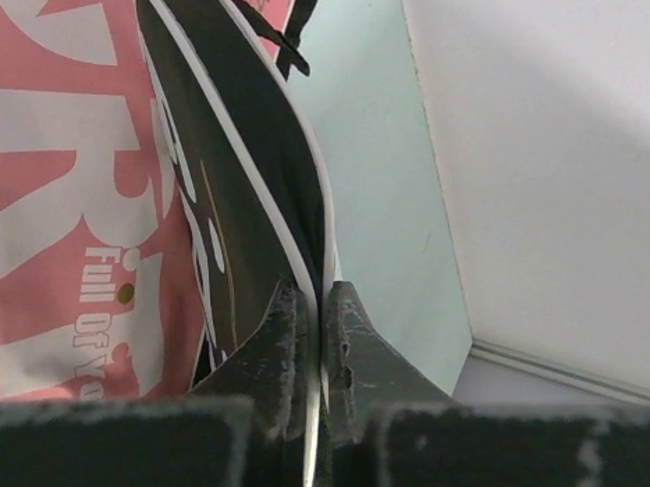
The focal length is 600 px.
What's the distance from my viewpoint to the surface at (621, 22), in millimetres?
518 millimetres

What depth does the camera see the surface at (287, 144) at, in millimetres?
144 millimetres

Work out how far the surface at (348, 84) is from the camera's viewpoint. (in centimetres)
52.7 centimetres

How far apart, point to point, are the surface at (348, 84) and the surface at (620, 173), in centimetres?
33.6 centimetres

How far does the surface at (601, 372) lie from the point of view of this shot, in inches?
39.6 inches

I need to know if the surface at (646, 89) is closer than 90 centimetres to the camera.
Yes

